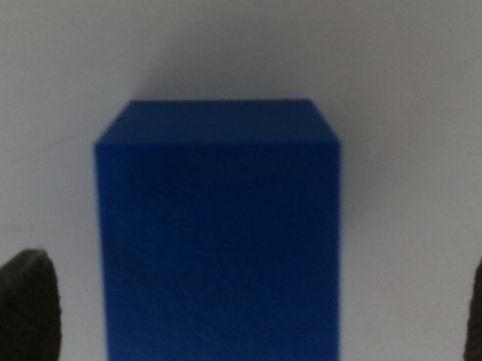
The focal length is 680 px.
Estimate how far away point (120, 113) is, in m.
0.171
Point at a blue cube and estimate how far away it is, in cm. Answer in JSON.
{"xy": [217, 170], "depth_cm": 13.7}
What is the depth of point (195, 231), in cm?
14.0
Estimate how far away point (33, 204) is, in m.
0.191
